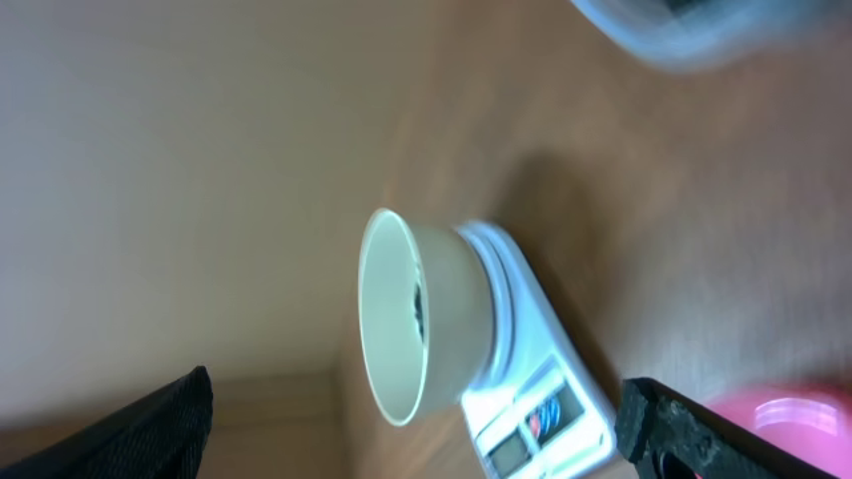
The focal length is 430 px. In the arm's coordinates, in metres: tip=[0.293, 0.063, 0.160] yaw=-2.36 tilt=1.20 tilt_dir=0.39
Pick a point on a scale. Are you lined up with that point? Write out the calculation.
Scale: pixel (539, 414)
Where the gripper would land if lowered vertically: (844, 322)
Gap right in the picture ≈ -0.151 m
Gap up in the picture ≈ -0.100 m
Picture right, in the arm's axes = (cos(yaw), sin(yaw)) = (cos(-2.36), sin(-2.36)) = (-0.710, -0.704)
Picture up, in the arm's axes = (-sin(yaw), cos(yaw)) = (0.704, -0.710)
Move = gap right × picture right + gap up × picture up = -0.151 × (-0.710, -0.704) + (-0.100) × (0.704, -0.710) = (0.037, 0.177) m
Target = tip + move = (0.293, 0.063) + (0.037, 0.177) = (0.330, 0.240) m
Length of the move = √(0.037² + 0.177²) = 0.181 m
Lined up (within 0.02 m)? 0.181 ≥ 0.02, so no
